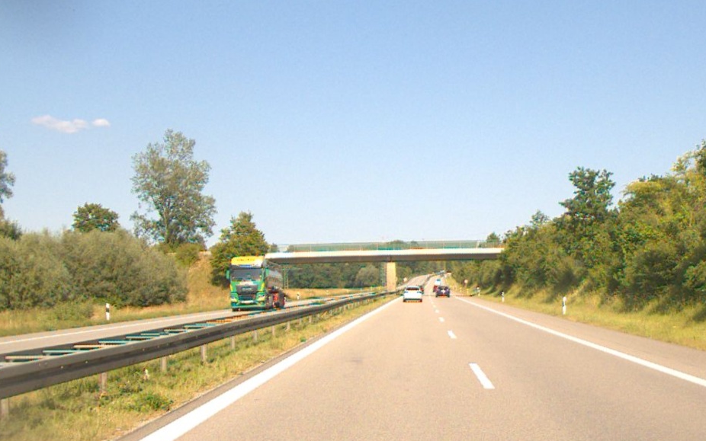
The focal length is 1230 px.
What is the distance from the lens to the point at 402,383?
19.1 metres

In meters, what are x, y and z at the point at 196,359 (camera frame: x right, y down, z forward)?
(-3.00, 2.55, 23.98)

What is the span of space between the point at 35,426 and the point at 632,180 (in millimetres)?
68299

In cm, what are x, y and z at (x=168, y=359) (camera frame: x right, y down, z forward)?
(-306, 221, 2086)

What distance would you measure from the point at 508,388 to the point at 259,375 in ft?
14.7

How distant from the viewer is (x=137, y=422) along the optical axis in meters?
13.8

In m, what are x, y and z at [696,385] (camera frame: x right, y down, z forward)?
(5.40, 2.46, 18.91)

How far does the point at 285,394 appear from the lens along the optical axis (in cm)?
1728

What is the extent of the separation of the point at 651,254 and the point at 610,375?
42.5 meters

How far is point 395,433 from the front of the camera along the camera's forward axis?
12724 millimetres

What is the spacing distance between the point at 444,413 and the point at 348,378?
5501 millimetres

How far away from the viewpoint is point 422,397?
16771 mm

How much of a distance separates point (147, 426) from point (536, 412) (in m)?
4.67

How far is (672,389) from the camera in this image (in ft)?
59.2

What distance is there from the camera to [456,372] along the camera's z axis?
70.8 feet

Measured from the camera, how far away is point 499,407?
15.4 m

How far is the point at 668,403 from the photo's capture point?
625 inches

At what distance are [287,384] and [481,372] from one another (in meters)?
4.20
